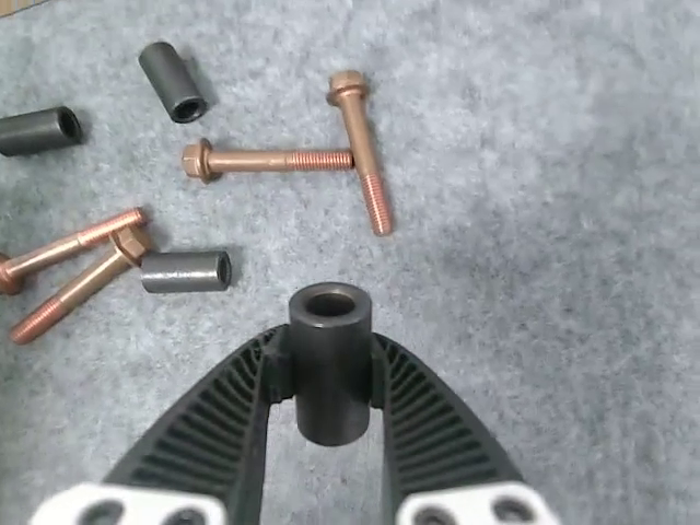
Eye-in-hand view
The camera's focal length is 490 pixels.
Does point x=193, y=346 sit beyond the 0.48 metres mark from the camera?
1. Yes 2. No
2

Please tell me the depth of point x=350, y=186 as seen from the camera.
1. 0.402 metres 2. 0.228 metres
2

Say the depth of point x=409, y=210.
1. 0.224 metres 2. 0.052 metres 3. 0.108 metres 4. 0.464 metres
1

For this image, determine the depth of point x=419, y=41.
1. 0.045 metres 2. 0.078 metres 3. 0.236 metres 4. 0.136 metres
3

How much distance separates the camera from point x=419, y=133?
1. 0.121 metres 2. 0.229 metres
2

Taking depth into account, what's the distance between point x=193, y=346 and point x=409, y=210?
1. 0.070 metres 2. 0.115 metres
2

Report the point-to-point distance between point x=419, y=133 and point x=158, y=268.
1. 0.047 metres 2. 0.131 metres 3. 0.079 metres 4. 0.028 metres
2

What's the depth to point x=152, y=261?
1. 1.108 metres 2. 0.638 metres 3. 0.368 metres 4. 0.212 metres
4

